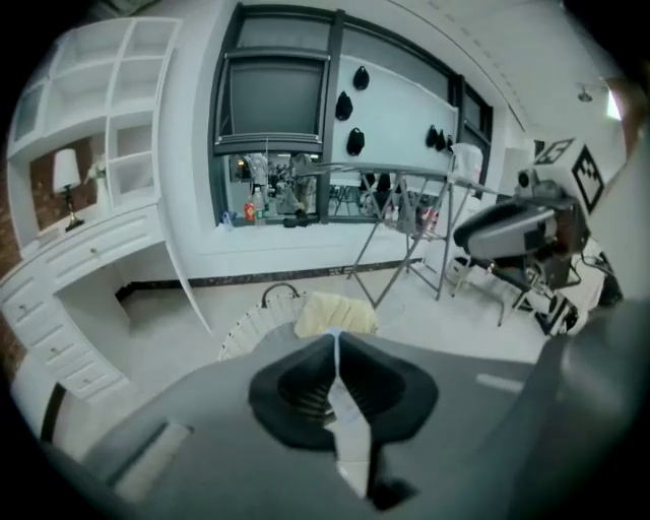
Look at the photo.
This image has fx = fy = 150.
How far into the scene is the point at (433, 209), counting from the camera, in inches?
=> 26.8 inches
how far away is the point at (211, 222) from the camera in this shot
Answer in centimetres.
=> 101.0 centimetres
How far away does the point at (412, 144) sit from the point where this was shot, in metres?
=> 1.306 metres
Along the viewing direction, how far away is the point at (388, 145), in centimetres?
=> 126.4 centimetres
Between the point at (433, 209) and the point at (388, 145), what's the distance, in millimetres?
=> 1023 millimetres
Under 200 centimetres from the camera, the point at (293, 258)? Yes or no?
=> yes
